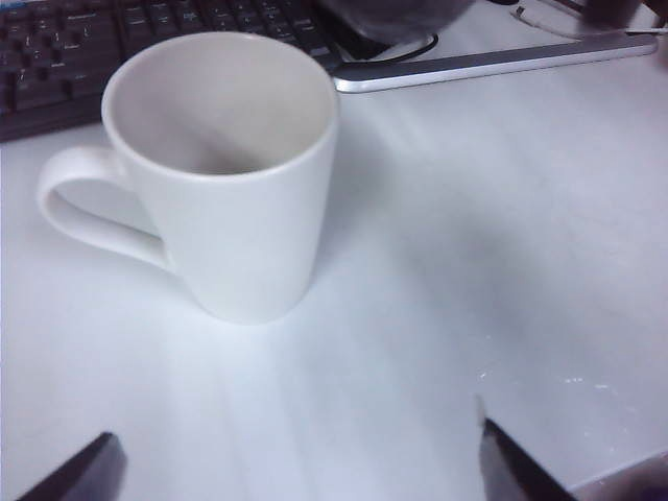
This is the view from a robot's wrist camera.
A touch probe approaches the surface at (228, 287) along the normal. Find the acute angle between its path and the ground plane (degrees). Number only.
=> 3
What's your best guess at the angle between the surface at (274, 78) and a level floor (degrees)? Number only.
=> 79
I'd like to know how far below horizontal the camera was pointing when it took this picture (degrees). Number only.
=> 56
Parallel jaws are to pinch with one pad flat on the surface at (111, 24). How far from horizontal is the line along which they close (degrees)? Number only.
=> 89
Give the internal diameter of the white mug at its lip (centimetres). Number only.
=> 7.7
